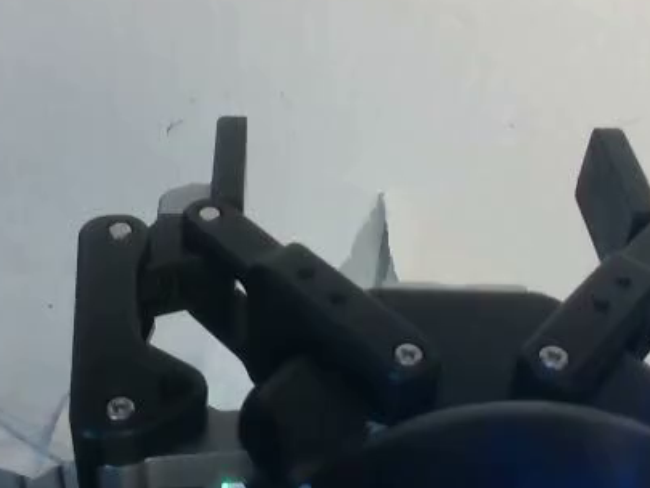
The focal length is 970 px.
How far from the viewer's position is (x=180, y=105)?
2.137 ft

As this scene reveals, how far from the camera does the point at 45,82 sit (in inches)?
25.17

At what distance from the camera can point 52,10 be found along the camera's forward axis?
60.2cm

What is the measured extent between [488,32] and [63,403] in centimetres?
52.0

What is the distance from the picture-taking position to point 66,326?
0.813 metres

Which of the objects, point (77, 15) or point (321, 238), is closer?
point (77, 15)

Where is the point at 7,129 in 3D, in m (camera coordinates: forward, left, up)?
(0.666, 0.217, 0.079)

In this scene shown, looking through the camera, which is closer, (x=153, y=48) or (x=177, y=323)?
(x=153, y=48)

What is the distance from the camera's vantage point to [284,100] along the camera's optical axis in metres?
0.648

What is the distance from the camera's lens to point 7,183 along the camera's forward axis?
0.701m

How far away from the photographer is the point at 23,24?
0.609 m

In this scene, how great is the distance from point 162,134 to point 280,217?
0.110m

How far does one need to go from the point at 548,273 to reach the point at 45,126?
38.8cm

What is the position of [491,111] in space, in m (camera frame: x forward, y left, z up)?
(0.654, -0.110, 0.087)

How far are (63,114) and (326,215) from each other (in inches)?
7.89

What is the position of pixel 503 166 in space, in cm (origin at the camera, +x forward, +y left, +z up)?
(68.6, -12.3, 5.4)

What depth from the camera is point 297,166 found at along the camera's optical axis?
0.688 metres

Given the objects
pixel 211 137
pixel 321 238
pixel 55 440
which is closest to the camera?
pixel 211 137

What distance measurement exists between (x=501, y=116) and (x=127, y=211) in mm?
277

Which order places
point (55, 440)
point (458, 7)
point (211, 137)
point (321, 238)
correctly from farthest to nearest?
point (55, 440) → point (321, 238) → point (211, 137) → point (458, 7)

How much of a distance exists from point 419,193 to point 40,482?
0.559 metres

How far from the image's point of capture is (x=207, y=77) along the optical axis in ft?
2.087

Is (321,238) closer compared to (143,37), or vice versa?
(143,37)
